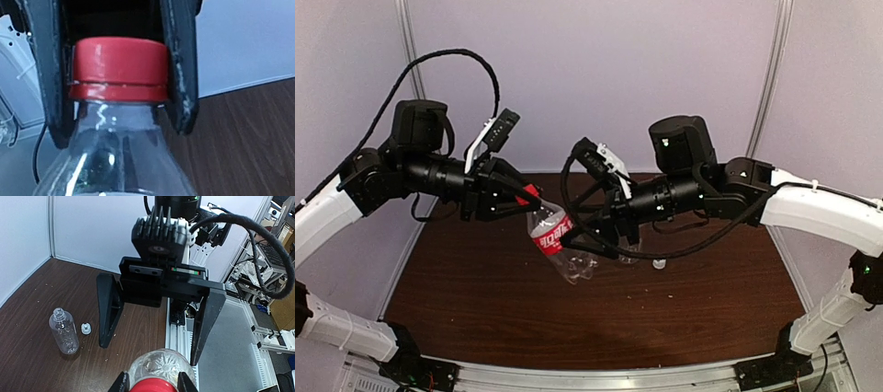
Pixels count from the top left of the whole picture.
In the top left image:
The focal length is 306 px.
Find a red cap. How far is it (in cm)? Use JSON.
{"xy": [118, 68], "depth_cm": 7.8}
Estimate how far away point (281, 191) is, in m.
0.463
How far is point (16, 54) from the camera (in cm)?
40.0
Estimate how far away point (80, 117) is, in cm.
8.4
